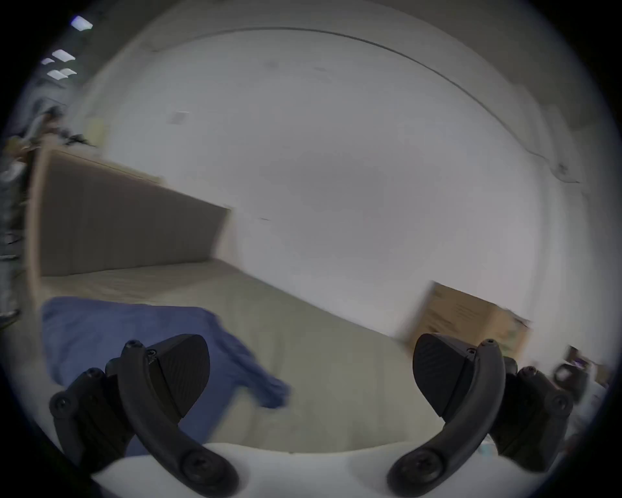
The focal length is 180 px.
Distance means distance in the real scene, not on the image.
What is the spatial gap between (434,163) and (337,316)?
1.40 meters

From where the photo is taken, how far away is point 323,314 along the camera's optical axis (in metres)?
1.13

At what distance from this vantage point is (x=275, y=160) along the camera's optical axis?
1225 mm

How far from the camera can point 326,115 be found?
120.8cm

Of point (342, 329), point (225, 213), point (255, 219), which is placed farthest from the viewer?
point (255, 219)

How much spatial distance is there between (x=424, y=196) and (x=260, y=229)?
3.940ft

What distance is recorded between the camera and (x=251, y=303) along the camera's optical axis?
815 millimetres

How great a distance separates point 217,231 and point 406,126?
65.29 inches

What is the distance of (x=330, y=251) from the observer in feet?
3.94

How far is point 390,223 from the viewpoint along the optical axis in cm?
117.4

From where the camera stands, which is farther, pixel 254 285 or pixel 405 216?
pixel 405 216

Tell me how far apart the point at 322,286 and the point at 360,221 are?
49.7 cm

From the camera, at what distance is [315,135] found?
3.980ft

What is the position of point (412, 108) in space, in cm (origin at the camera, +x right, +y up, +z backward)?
(89.8, 125.7, -115.3)

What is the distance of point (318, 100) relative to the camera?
3.972ft

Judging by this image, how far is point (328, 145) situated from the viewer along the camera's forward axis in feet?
3.96

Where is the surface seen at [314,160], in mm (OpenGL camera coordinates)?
(24, 638, -1213)

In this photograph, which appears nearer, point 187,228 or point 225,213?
point 187,228

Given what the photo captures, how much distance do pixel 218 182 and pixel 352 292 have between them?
1277 millimetres

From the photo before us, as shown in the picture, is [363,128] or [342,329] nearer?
[342,329]

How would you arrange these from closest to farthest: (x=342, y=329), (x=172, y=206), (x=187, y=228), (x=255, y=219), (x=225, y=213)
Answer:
(x=172, y=206), (x=187, y=228), (x=342, y=329), (x=225, y=213), (x=255, y=219)

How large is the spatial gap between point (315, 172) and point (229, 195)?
64.8cm

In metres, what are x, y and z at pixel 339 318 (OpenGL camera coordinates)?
(0.187, -0.463, -1.184)
